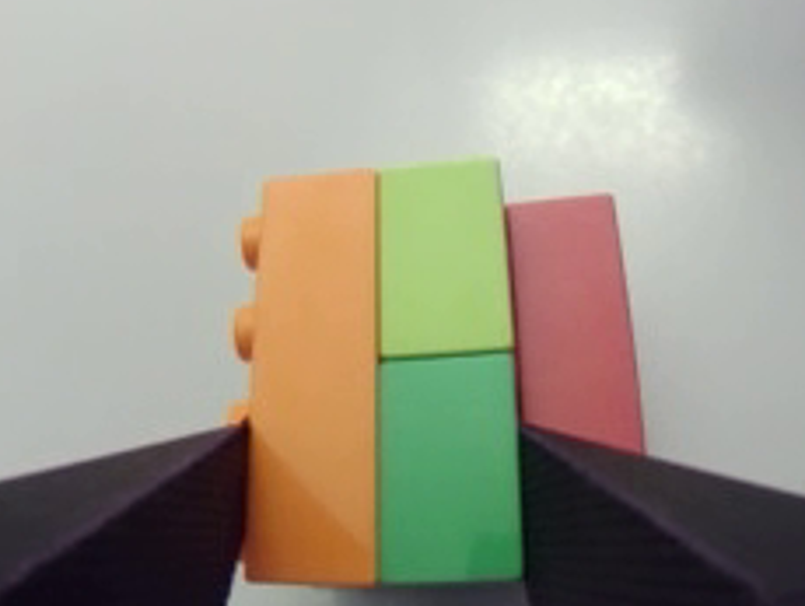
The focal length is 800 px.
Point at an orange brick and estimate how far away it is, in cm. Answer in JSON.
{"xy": [313, 239], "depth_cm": 11.4}
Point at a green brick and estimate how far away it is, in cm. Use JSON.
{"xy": [453, 541], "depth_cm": 9.4}
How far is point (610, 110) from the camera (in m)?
0.19
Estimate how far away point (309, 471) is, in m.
0.10
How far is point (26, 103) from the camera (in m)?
0.26
